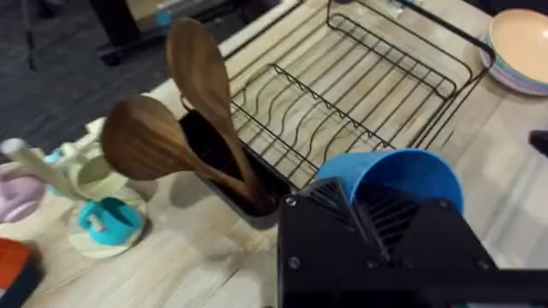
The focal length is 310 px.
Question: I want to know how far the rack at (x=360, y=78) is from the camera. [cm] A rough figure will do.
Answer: ~55 cm.

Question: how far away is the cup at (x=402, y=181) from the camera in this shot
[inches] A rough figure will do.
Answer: ~8 in.

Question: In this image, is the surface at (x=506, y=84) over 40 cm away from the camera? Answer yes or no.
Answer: Yes.

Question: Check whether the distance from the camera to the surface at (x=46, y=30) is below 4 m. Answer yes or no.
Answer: Yes.

